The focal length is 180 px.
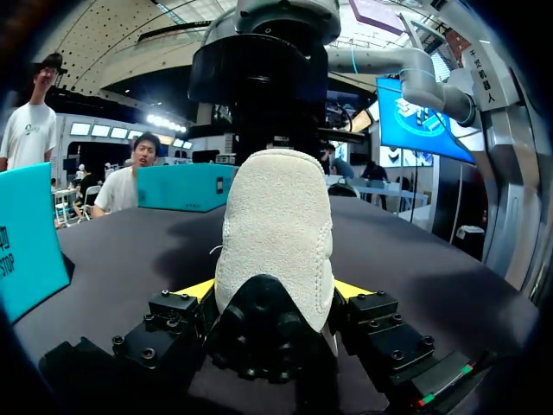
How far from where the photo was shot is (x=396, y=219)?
0.52 meters

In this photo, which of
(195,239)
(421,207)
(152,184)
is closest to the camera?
(195,239)

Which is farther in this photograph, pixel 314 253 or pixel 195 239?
pixel 195 239

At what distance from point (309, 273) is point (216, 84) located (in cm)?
10.8

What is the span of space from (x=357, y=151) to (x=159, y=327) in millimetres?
5781

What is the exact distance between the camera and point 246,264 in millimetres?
70

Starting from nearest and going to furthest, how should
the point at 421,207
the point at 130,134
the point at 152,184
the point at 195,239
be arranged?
the point at 195,239
the point at 152,184
the point at 421,207
the point at 130,134

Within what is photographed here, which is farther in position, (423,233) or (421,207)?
(421,207)

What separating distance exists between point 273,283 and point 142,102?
7517 mm

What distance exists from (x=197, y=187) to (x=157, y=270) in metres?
0.34

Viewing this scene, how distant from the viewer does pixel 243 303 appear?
0.204 ft

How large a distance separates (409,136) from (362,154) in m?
4.12

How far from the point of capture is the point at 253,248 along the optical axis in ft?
0.23

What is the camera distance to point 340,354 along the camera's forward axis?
3.63 inches

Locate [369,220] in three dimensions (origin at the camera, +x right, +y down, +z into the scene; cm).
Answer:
(28.0, 2.7, 49.0)

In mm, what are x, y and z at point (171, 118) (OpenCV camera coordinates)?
(-3631, -3298, 5065)

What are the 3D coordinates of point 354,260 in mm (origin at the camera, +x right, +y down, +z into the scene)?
(118, 72, 245)

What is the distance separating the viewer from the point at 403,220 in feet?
1.62

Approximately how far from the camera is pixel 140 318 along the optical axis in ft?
0.34

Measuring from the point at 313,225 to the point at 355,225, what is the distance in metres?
0.41

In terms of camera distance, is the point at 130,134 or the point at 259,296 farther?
the point at 130,134

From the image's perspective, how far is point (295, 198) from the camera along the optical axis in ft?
0.23

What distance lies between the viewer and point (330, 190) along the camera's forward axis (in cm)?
167.5
